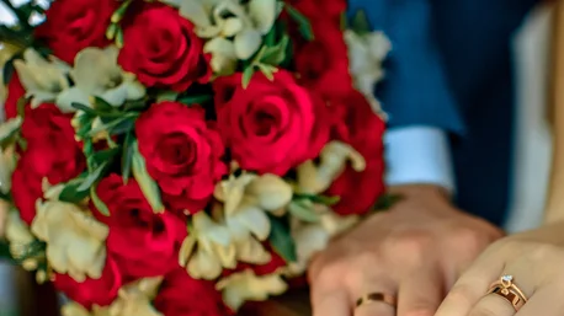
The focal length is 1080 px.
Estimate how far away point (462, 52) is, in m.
0.808
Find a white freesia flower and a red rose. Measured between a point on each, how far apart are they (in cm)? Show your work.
White freesia flower: pixel (117, 312), depth ≈ 62.1 cm
Red rose: pixel (370, 148), depth ≈ 61.4 cm
Gap across the image ≈ 17.4 cm
Depth gap = 62.1 - 61.4 = 0.7 cm
Distance = sqrt(gap across the image^2 + depth gap^2) = sqrt(17.4^2 + 0.7^2) = 17.4 cm
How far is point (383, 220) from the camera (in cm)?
62.8
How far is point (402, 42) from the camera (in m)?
0.703
